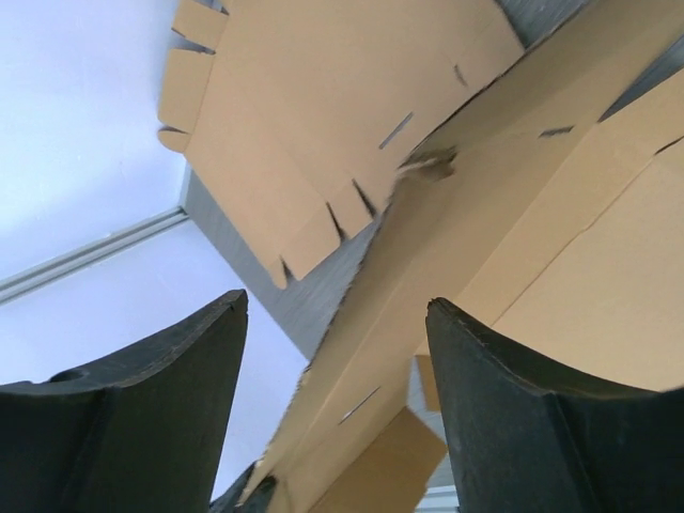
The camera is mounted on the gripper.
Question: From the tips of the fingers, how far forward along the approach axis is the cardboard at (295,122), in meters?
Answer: Something like 0.381 meters.

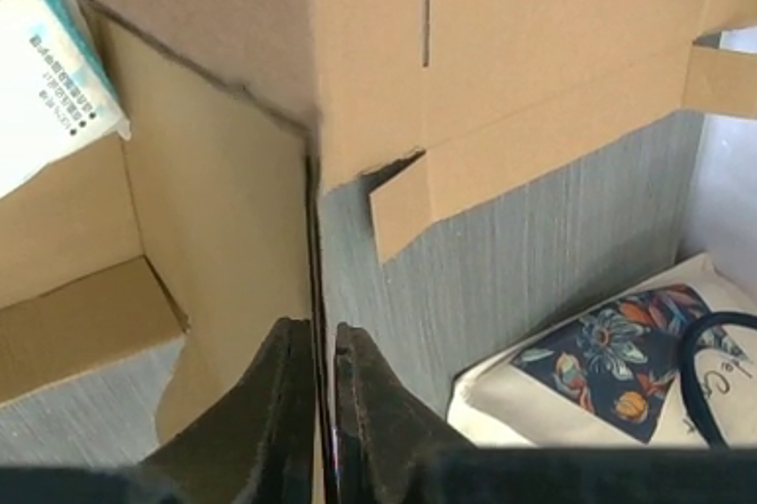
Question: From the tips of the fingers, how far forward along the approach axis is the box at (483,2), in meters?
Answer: Something like 0.327 meters.

